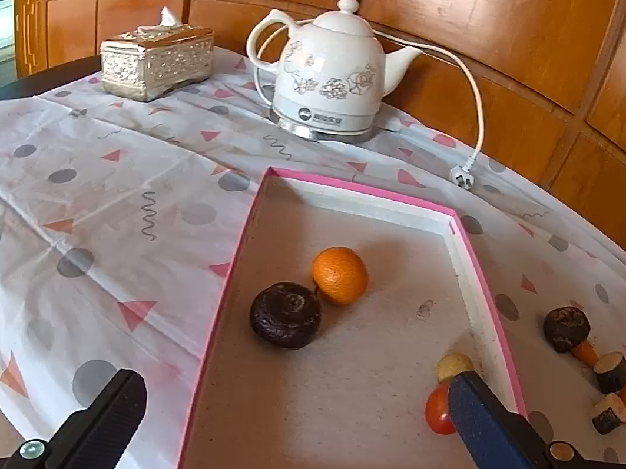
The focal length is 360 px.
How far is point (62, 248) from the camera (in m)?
0.237
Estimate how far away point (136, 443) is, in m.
0.159
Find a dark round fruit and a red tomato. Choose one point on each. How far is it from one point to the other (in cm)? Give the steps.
Dark round fruit: at (286, 315), depth: about 20.5 cm
Red tomato: at (438, 409), depth: about 18.0 cm
Offset in the image plane: about 10.0 cm
Depth offset = 20.5 - 18.0 = 2.5 cm
Distance = sqrt(offset in the image plane^2 + depth offset^2) = sqrt(10.0^2 + 2.5^2) = 10.3 cm
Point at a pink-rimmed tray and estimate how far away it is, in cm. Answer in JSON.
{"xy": [387, 326], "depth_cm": 24.2}
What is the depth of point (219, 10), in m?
0.575
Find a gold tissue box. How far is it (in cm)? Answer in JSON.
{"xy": [158, 59], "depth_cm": 44.5}
